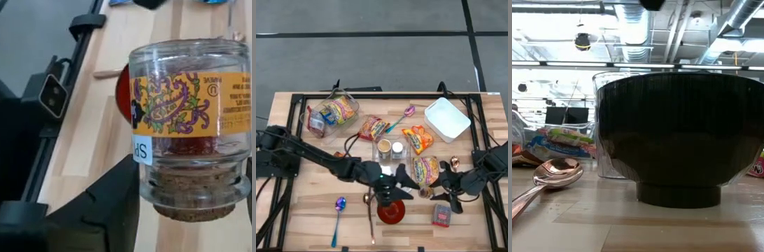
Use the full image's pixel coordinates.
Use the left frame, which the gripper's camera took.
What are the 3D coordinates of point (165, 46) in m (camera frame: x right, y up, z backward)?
(0.012, 0.023, -0.082)

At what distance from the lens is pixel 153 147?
86mm

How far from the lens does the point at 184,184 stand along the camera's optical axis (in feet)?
0.272

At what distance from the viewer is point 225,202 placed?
3.21 inches

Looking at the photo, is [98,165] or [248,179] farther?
[98,165]

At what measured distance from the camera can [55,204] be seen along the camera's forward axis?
0.331 meters

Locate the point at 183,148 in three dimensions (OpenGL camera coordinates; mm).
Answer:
(17, -6, -82)

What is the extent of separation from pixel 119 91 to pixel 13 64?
6.006 feet

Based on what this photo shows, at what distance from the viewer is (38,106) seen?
35.6 centimetres

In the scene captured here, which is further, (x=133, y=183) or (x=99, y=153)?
(x=99, y=153)

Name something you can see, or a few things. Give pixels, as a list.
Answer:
- small glass jar (190, 119)

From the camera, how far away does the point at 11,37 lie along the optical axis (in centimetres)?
213.3

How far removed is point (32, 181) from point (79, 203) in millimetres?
304

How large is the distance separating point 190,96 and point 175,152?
0.055 feet

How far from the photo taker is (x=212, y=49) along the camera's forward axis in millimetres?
79

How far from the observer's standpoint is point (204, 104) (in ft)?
0.259

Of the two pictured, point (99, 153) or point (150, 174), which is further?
point (99, 153)

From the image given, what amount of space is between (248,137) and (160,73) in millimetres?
34
